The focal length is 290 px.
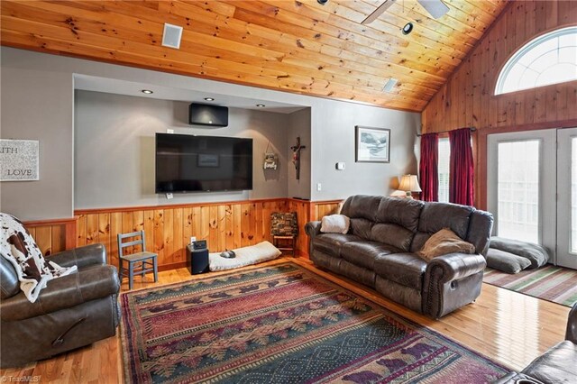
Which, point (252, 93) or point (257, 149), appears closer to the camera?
point (252, 93)

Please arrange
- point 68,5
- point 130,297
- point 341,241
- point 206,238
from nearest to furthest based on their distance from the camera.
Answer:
1. point 68,5
2. point 130,297
3. point 341,241
4. point 206,238

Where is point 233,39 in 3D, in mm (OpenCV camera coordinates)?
(-649, -1819, 3443)

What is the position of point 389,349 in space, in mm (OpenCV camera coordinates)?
(812, 1270, 2336)

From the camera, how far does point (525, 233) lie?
184 inches

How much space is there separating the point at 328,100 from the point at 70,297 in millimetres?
4279

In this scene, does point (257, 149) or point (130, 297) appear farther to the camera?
point (257, 149)

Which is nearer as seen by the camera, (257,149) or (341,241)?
(341,241)

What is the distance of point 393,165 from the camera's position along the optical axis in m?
5.80

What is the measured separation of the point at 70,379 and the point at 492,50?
686 centimetres

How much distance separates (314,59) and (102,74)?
8.69ft

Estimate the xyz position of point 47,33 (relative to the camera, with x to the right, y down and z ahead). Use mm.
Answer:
(-2364, -1551, 2836)

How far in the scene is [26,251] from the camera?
2.37m

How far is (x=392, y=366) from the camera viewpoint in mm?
2135

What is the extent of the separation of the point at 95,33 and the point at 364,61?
348 centimetres

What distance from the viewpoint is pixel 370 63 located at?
14.7 ft

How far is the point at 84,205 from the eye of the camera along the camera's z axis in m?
3.80

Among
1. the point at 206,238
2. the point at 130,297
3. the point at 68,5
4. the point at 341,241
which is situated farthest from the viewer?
the point at 206,238

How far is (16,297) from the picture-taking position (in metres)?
2.06

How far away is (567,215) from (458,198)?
1468 millimetres

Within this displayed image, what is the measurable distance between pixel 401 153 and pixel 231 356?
5.01 meters

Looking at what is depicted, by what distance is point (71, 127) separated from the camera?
3113 millimetres

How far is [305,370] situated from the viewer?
2.11 meters
